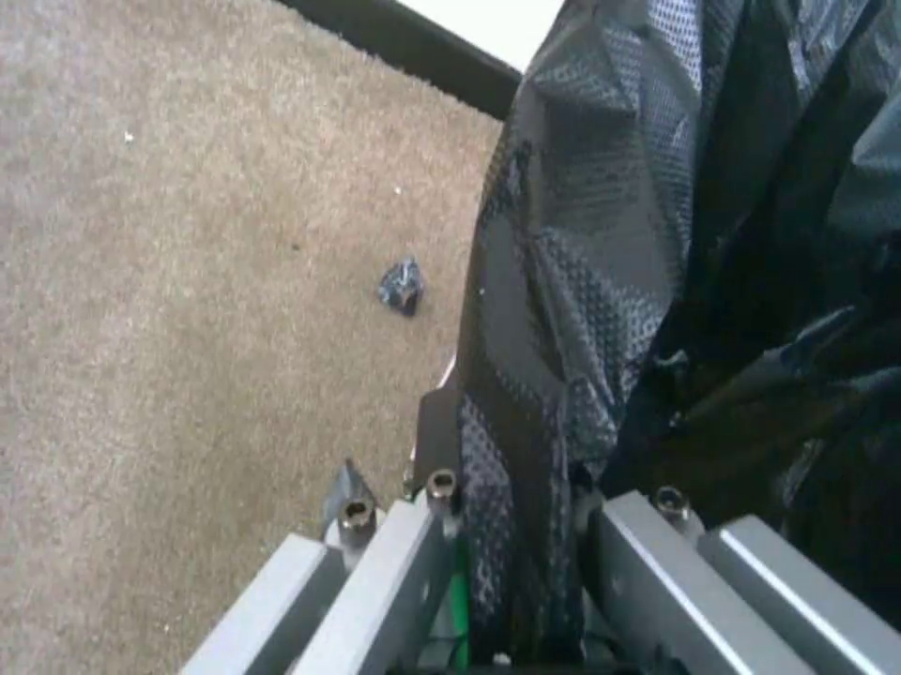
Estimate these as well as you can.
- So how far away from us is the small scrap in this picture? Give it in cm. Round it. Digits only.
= 44
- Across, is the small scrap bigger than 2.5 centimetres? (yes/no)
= Yes
